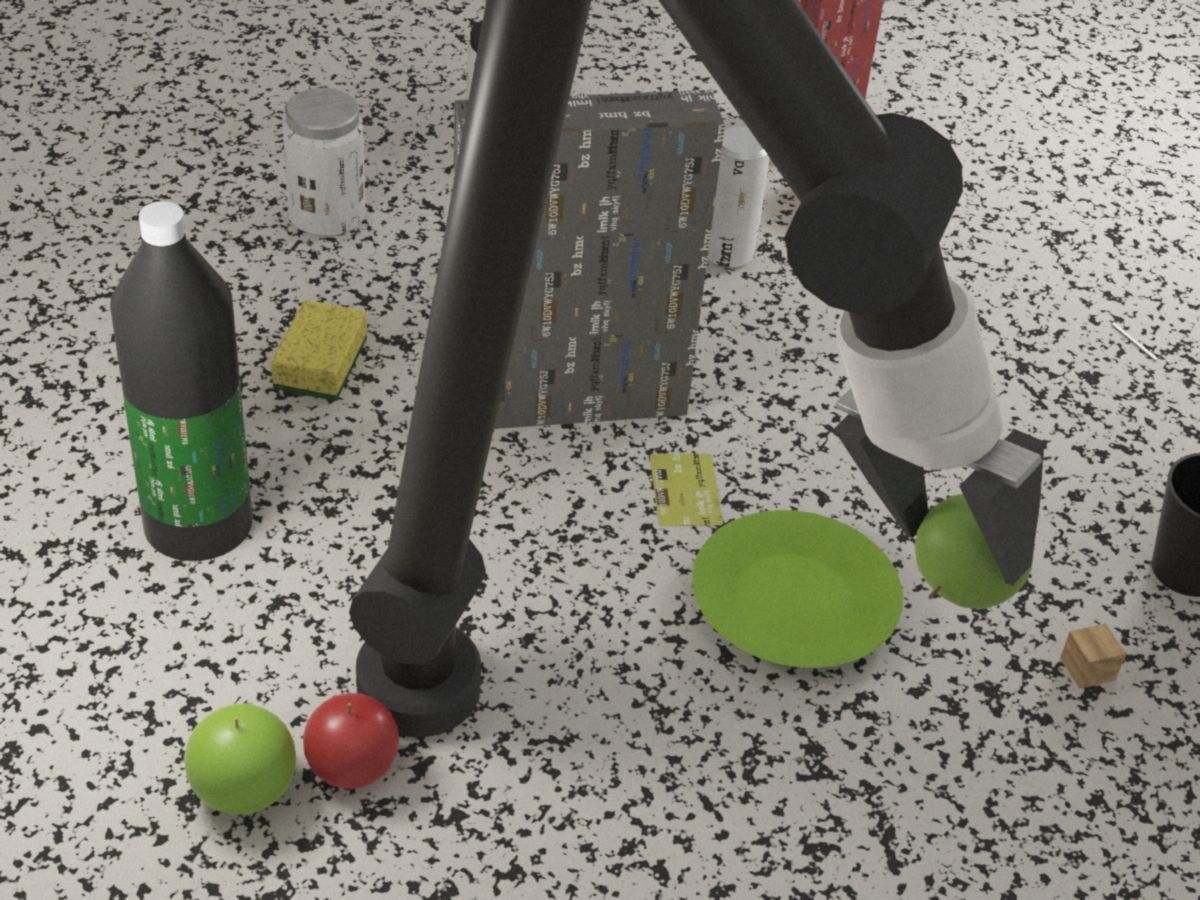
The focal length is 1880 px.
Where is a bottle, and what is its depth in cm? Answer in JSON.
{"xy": [182, 393], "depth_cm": 137.8}
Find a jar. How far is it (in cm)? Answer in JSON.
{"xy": [324, 161], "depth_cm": 175.0}
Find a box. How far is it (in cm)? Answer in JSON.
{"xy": [616, 261], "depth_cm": 152.8}
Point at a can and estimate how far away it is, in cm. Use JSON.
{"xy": [738, 199], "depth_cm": 176.0}
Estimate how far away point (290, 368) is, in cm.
163.2
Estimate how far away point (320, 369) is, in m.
1.63
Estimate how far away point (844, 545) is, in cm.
154.3
